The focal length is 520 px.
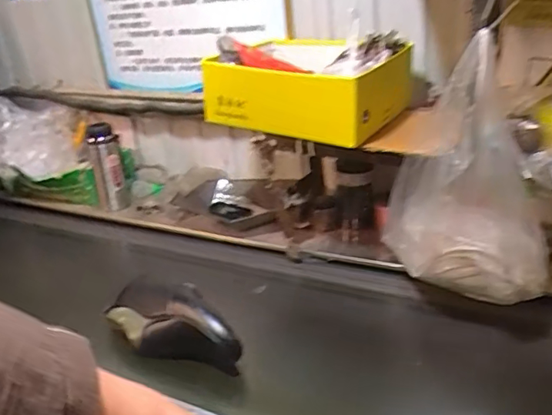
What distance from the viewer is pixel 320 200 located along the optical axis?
123.0 centimetres

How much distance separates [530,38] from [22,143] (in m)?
1.27

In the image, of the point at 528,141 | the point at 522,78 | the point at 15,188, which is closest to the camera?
the point at 528,141

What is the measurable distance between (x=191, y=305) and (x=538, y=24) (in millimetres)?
834

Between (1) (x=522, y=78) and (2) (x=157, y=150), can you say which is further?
(2) (x=157, y=150)

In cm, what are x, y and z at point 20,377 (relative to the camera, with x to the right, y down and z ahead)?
(-12.4, 8.3, 25.0)

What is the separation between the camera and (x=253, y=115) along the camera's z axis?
97.5cm

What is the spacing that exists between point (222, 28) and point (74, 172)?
0.56 m

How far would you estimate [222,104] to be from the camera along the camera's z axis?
99.5cm

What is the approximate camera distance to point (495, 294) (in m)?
0.81

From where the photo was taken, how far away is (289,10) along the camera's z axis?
1.11 meters

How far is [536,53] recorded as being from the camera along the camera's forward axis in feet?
3.42

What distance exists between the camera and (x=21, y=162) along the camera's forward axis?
1.41m

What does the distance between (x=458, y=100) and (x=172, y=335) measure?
1.924 feet

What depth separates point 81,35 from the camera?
1.41 metres

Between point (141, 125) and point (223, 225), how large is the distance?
1.572 feet

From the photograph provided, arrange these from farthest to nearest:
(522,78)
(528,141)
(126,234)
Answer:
1. (126,234)
2. (522,78)
3. (528,141)

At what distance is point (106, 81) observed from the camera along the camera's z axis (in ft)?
4.70

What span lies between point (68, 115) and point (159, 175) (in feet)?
1.05

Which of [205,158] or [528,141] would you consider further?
[205,158]

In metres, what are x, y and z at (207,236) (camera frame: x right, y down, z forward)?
(-0.164, 0.070, 1.235)

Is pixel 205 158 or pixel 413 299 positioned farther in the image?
pixel 205 158

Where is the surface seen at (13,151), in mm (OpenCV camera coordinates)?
(-722, -154, 1426)
